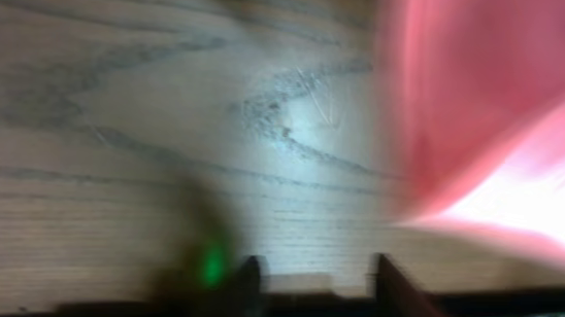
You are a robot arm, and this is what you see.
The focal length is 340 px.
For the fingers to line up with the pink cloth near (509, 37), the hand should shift 89 millimeters right.
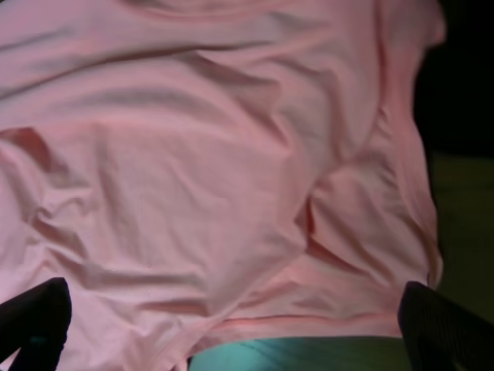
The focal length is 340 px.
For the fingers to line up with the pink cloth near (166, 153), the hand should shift 66 millimeters left.
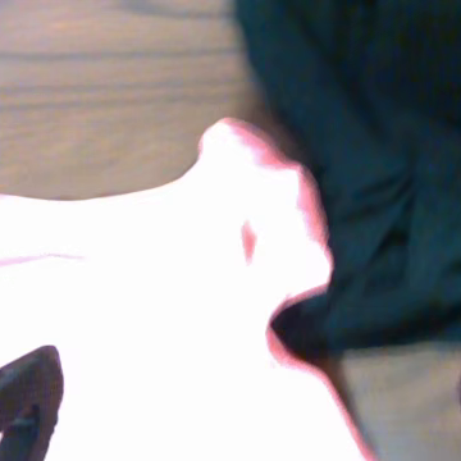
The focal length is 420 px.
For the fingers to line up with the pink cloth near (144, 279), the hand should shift 70 millimeters left.
